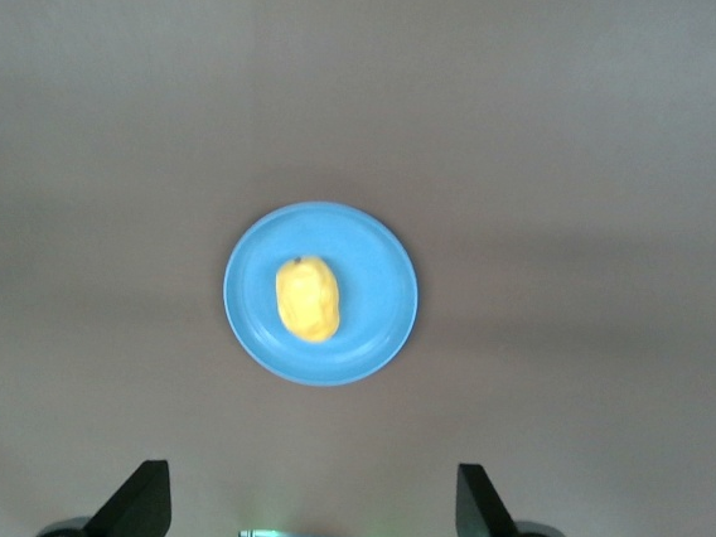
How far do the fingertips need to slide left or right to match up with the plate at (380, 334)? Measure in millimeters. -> Roughly 47 mm right.
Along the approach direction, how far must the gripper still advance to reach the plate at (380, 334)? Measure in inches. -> Roughly 14.2 in ahead of the tips.
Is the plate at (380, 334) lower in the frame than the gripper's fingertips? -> No.
